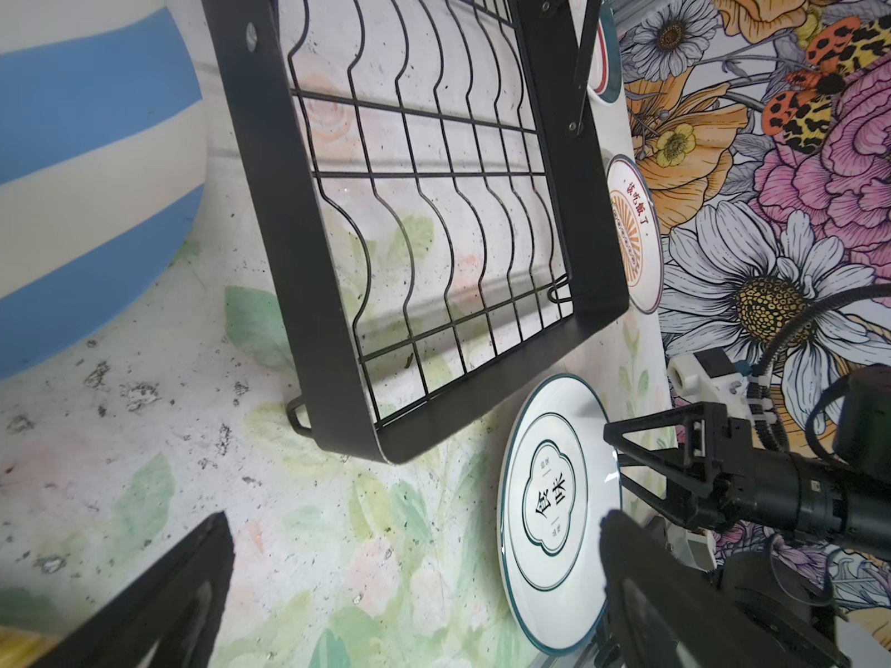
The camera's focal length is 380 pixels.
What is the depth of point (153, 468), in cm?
14.9
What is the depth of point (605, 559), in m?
0.097
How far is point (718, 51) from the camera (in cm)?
58.1
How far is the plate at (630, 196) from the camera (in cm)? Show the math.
Real size ≈ 20.2 cm
Edges: (623, 155), (654, 310)
Size in pixels = √((654 − 623)² + (310 − 155)²) = 158 px
Distance = focal length × real size / size in pixels = 380 × 20.2 / 158 = 48.6 cm
